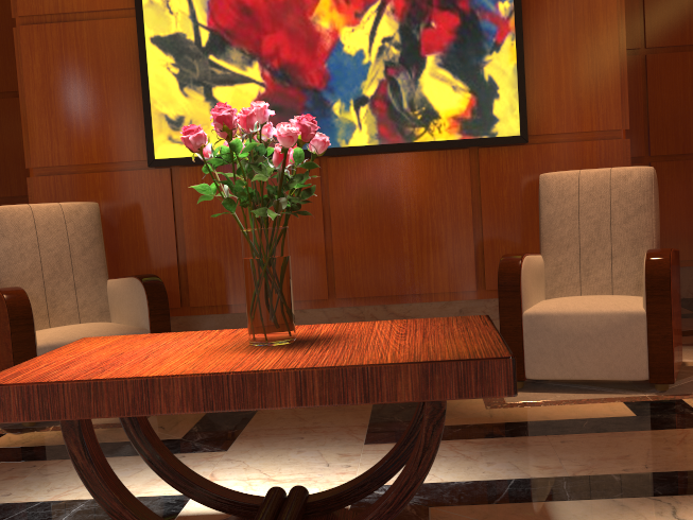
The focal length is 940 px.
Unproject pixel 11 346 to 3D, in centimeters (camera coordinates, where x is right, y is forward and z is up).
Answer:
(-141, 400, -36)

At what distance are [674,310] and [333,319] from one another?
186 cm

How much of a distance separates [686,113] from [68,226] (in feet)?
15.2

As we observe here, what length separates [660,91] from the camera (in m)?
6.96

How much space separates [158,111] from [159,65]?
0.79 ft

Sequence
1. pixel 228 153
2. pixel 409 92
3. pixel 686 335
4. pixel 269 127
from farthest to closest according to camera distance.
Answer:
pixel 686 335 > pixel 409 92 > pixel 269 127 > pixel 228 153

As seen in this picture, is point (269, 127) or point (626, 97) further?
point (626, 97)

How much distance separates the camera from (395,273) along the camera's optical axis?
5009 millimetres

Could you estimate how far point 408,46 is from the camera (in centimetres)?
487

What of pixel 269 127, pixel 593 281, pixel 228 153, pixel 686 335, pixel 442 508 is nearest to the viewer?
pixel 228 153

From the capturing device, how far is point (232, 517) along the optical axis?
2.59 m

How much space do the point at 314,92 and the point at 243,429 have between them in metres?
1.94

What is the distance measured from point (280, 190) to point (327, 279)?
2843 mm

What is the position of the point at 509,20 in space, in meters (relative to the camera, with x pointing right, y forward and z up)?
(0.84, 4.82, 1.23)

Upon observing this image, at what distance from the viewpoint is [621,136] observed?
489 cm

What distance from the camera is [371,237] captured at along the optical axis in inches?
197

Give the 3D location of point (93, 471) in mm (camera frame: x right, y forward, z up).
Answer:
(-574, 2150, -482)

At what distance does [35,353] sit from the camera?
4.05m

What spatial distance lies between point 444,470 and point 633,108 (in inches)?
187

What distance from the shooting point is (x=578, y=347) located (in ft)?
13.1

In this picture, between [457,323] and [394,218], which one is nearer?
[457,323]

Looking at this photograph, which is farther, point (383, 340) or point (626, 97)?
point (626, 97)

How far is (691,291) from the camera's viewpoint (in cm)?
709
